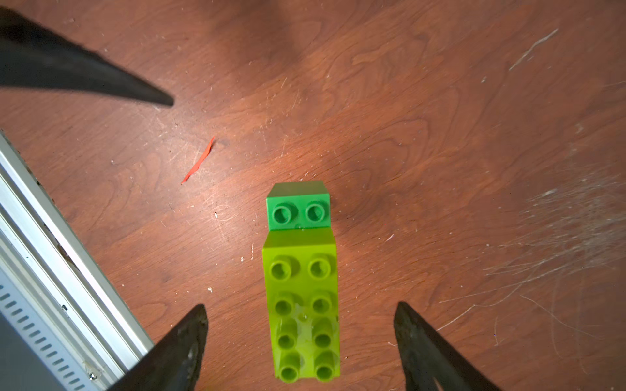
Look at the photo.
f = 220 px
point (290, 375) depth (from camera) ... 0.106 m
range to the dark green brick at pixel (298, 210) ... 0.111 m
point (475, 33) range from camera ... 0.213 m
depth at the lime brick at pixel (301, 315) ... 0.101 m
